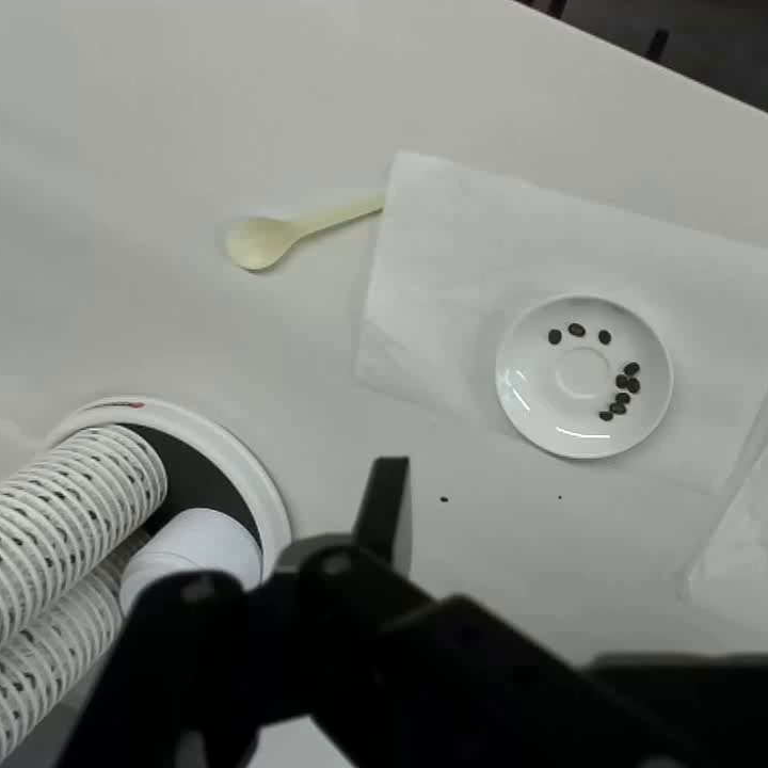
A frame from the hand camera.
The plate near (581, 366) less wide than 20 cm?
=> yes
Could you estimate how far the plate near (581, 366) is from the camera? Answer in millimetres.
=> 536 mm
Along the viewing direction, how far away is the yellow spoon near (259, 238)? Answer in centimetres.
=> 56.1 cm
